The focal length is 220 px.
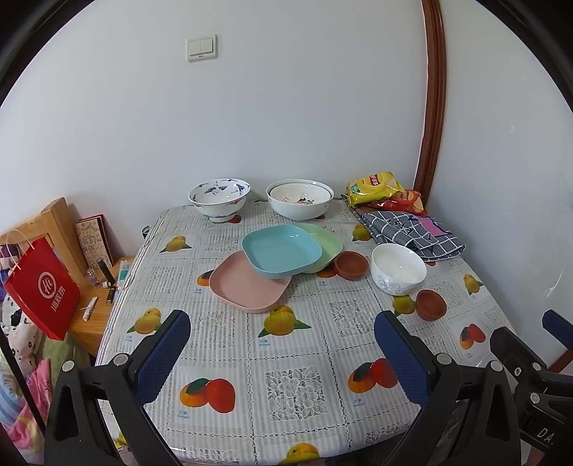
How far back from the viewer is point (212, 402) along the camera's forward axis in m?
0.242

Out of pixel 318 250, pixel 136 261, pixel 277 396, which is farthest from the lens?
pixel 136 261

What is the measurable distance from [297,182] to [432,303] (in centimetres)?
53.1

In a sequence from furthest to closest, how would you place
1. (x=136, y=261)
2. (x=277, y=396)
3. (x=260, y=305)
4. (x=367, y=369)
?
(x=136, y=261)
(x=260, y=305)
(x=367, y=369)
(x=277, y=396)

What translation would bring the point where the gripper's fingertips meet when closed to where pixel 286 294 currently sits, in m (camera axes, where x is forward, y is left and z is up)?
(0.278, -0.007, -0.049)

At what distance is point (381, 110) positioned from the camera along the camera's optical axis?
59.7cm

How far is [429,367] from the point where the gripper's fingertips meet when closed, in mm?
90

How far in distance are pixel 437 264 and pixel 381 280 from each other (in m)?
0.237

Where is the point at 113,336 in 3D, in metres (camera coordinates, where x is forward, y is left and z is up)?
(0.299, 0.318, -0.162)

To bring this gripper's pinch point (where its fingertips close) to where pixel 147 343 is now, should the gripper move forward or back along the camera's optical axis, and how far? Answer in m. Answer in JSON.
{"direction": "back", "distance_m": 0.055}

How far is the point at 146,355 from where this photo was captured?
0.069 meters

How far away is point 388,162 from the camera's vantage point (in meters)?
0.716

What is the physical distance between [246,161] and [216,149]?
0.351 ft

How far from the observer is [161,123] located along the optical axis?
53.2cm

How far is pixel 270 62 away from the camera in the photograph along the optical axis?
477mm

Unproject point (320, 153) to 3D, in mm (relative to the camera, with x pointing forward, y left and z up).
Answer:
(673, -124, 318)

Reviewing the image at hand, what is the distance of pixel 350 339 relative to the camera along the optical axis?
0.328 metres

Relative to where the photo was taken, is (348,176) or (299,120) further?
(348,176)

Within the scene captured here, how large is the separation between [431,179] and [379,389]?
0.803 m

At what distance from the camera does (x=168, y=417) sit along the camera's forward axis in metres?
0.211

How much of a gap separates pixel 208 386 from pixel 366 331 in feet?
0.879

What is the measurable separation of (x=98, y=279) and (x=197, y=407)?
0.684m

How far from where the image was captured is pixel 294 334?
1.114 ft

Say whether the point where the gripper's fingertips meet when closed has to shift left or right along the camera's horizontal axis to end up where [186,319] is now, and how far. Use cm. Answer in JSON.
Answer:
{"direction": "left", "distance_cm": 5.0}

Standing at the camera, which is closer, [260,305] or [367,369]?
[367,369]

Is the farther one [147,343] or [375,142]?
[375,142]

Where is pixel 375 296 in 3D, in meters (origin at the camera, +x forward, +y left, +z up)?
(0.403, -0.183, -0.092)
